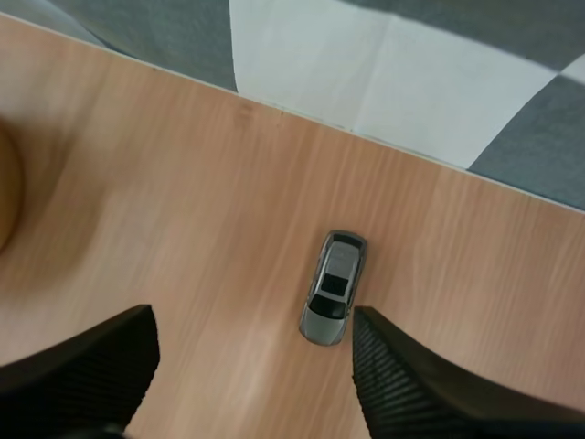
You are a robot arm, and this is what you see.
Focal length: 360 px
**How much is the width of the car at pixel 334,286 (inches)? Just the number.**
1.0

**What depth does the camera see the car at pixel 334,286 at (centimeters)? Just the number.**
19.8

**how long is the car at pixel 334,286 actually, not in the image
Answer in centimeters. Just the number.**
6.7

